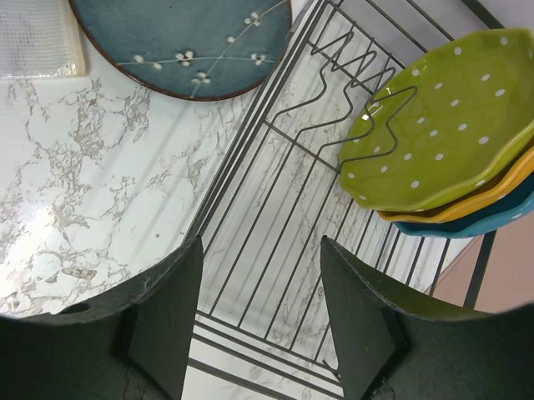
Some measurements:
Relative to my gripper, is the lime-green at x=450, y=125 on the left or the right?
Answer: right
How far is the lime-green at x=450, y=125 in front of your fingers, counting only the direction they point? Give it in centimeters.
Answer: 15.4 cm
